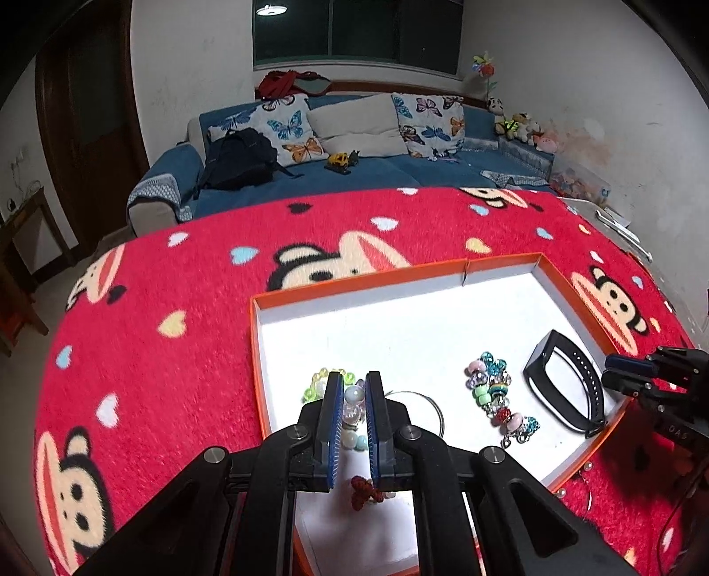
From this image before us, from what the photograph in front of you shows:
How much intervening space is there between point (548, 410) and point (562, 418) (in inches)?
0.63

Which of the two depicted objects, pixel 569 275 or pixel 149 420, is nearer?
pixel 149 420

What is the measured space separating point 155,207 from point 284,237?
920mm

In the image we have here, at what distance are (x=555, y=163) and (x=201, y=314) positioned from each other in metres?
2.201

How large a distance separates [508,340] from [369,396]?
0.164 m

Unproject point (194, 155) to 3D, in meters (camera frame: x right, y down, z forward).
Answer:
(-0.907, -0.867, 1.163)

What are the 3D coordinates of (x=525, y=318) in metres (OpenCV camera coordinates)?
(0.163, 0.009, 0.224)

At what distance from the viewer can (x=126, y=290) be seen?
0.749ft

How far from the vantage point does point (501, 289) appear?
246 millimetres

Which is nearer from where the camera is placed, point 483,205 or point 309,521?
point 309,521

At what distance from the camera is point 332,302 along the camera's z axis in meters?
0.208

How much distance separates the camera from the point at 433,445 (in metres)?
0.072

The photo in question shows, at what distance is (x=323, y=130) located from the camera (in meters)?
1.346

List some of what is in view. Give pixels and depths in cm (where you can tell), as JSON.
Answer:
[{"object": "orange-rimmed tray", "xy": [354, 283], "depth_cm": 20.3}, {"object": "red monkey-print blanket", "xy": [177, 283], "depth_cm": 23.7}, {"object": "pastel bead bracelet", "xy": [352, 406]}, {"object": "chunky multicolour charm bracelet", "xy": [498, 398]}, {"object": "thin wire hoop", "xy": [425, 401]}, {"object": "black fitness band", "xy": [565, 385]}]

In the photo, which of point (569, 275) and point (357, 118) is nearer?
point (569, 275)

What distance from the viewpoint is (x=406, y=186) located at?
1154 mm

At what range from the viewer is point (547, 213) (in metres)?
0.392

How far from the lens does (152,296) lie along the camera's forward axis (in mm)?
224
